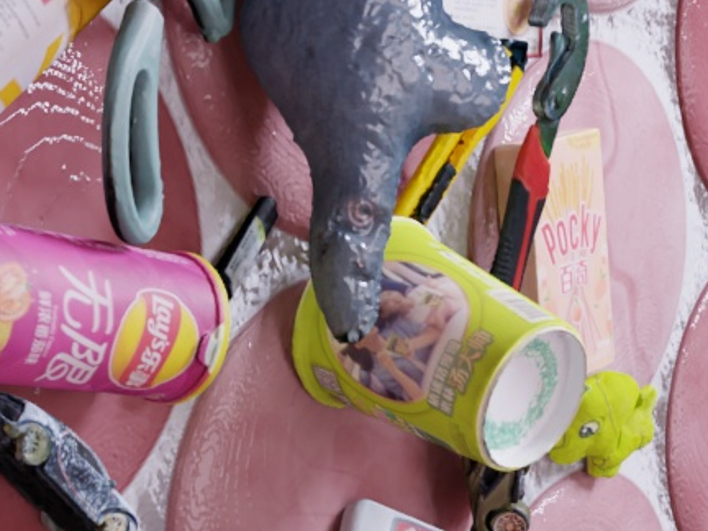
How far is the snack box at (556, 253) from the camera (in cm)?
95.5
